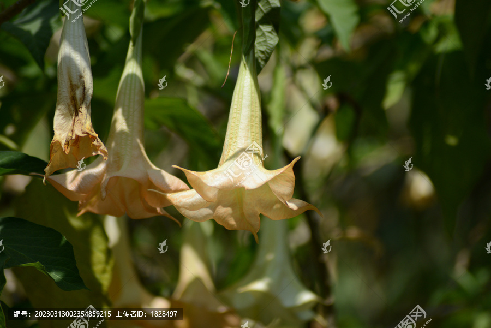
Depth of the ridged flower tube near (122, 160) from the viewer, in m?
0.69 m
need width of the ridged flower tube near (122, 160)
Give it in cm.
15 cm
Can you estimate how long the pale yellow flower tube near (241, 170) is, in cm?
20 cm
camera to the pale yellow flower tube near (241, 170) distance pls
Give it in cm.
65 cm
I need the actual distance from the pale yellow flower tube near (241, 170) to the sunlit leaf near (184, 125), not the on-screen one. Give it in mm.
230 mm
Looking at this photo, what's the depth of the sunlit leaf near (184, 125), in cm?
85 cm
